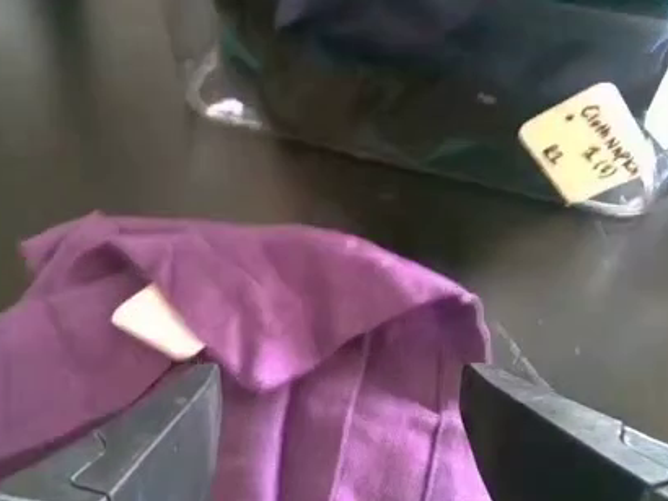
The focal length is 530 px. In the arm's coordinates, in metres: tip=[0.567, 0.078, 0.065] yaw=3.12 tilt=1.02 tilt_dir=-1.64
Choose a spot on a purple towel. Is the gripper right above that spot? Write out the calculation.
Purple towel: at (258, 374)
Going straight down, the gripper lands at: (332, 434)
Offset right in the picture ~ -0.019 m
Offset up in the picture ~ 0.010 m
Picture right, in the arm's axes = (cos(yaw), sin(yaw)) = (cos(3.12), sin(3.12)) = (-1.000, 0.022)
Picture up, in the arm's axes = (-sin(yaw), cos(yaw)) = (-0.022, -1.000)
Move = offset right * picture right + offset up * picture up = -0.019 * (-1.000, 0.022) + 0.010 * (-0.022, -1.000) = (0.019, -0.010) m
New position = tip + move = (0.567, 0.078) + (0.019, -0.010) = (0.586, 0.068) m
Length of the move = sqrt(0.019**2 + (-0.010)**2) = 0.021 m
Lined up (within 0.02 m)? 0.021 >= 0.02, so no
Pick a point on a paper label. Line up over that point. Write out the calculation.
Paper label: at (590, 137)
Going straight down, the gripper lands at: (332, 434)
Offset right in the picture ~ 0.101 m
Offset up in the picture ~ 0.117 m
Picture right, in the arm's axes = (cos(yaw), sin(yaw)) = (cos(3.12), sin(3.12)) = (-1.000, 0.022)
Picture up, in the arm's axes = (-sin(yaw), cos(yaw)) = (-0.022, -1.000)
Move = offset right * picture right + offset up * picture up = 0.101 * (-1.000, 0.022) + 0.117 * (-0.022, -1.000) = (-0.104, -0.115) m
New position = tip + move = (0.567, 0.078) + (-0.104, -0.115) = (0.463, -0.037) m
Length of the move = sqrt((-0.104)**2 + (-0.115)**2) = 0.155 m
Already lined up (within 0.02 m)? 0.155 >= 0.02, so no
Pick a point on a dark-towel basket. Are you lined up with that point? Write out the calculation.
Dark-towel basket: at (452, 82)
Going straight down, the gripper lands at: (332, 434)
Offset right in the picture ~ 0.048 m
Offset up in the picture ~ 0.134 m
Picture right, in the arm's axes = (cos(yaw), sin(yaw)) = (cos(3.12), sin(3.12)) = (-1.000, 0.022)
Picture up, in the arm's axes = (-sin(yaw), cos(yaw)) = (-0.022, -1.000)
Move = offset right * picture right + offset up * picture up = 0.048 * (-1.000, 0.022) + 0.134 * (-0.022, -1.000) = (-0.051, -0.133) m
New position = tip + move = (0.567, 0.078) + (-0.051, -0.133) = (0.516, -0.055) m
Length of the move = sqrt((-0.051)**2 + (-0.133)**2) = 0.142 m
Lined up (within 0.02 m)? 0.142 >= 0.02, so no
